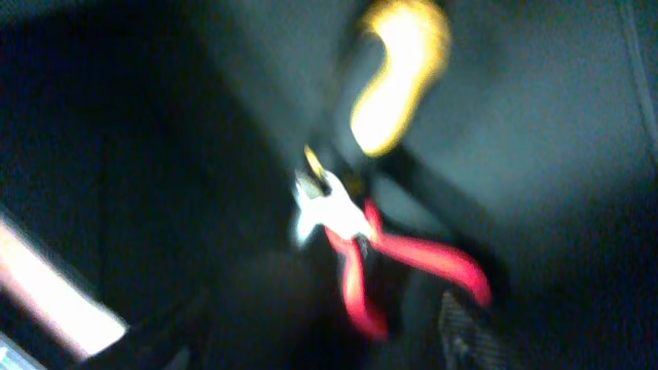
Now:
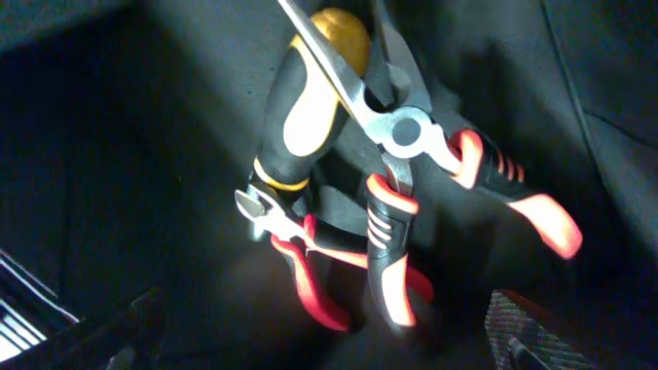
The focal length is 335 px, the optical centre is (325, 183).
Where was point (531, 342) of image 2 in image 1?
on the gripper
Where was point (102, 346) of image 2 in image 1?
on the gripper
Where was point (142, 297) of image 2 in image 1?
on the gripper
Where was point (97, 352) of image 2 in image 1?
on the gripper
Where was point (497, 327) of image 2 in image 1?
on the gripper
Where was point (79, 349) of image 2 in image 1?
on the gripper
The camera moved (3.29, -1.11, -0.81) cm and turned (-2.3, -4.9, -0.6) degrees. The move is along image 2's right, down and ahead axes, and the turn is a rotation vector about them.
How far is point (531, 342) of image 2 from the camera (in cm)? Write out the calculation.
Same point in image 1: it moves with the camera, so can't triangulate
Depth ~ 7.5 cm
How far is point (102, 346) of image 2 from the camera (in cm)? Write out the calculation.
Same point in image 1: it moves with the camera, so can't triangulate
Depth ~ 6.9 cm
